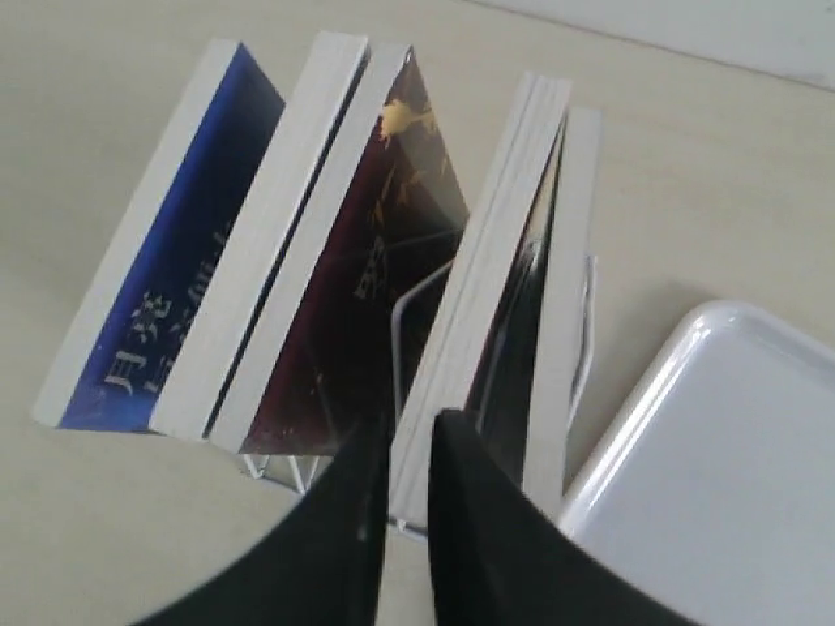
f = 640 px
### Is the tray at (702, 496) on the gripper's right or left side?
Right

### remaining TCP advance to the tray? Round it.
0.19 m

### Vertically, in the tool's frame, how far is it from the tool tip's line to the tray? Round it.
0.16 m down

